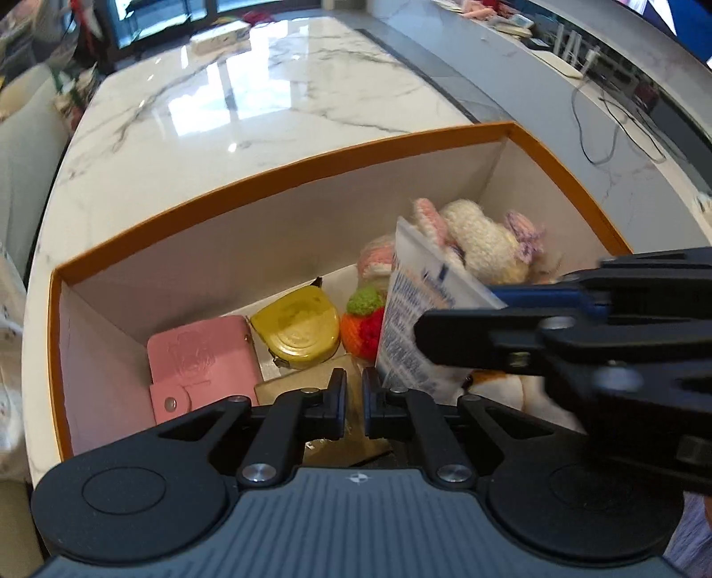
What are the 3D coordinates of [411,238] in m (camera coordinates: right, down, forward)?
(0.019, -0.021, 0.115)

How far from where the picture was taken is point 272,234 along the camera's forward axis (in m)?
0.18

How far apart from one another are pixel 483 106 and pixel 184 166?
123.8cm

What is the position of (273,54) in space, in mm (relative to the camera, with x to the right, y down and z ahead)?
(-149, -427, 457)

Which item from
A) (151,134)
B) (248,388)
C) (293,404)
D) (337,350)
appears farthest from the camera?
(151,134)

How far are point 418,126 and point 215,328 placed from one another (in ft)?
1.05

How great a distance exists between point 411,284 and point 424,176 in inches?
4.26

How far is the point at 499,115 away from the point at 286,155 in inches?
45.81

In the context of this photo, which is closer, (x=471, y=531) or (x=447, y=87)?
(x=471, y=531)

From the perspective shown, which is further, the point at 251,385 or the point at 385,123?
the point at 385,123

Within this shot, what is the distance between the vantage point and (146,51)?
1443 mm

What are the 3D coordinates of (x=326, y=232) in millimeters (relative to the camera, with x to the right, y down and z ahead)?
(-19, -40, 202)

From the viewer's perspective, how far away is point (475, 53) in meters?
1.10

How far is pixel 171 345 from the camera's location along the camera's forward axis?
194 millimetres

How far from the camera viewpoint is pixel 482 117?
107.9cm

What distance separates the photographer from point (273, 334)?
208 mm

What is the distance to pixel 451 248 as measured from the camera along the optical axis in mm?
193

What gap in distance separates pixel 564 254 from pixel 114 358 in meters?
0.29

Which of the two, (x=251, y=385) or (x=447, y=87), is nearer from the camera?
(x=251, y=385)

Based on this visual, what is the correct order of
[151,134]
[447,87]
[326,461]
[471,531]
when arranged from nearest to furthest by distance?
[471,531]
[326,461]
[151,134]
[447,87]

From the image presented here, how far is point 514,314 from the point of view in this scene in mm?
83

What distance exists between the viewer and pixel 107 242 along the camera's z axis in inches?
4.86

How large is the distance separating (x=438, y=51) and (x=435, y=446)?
1.84 meters
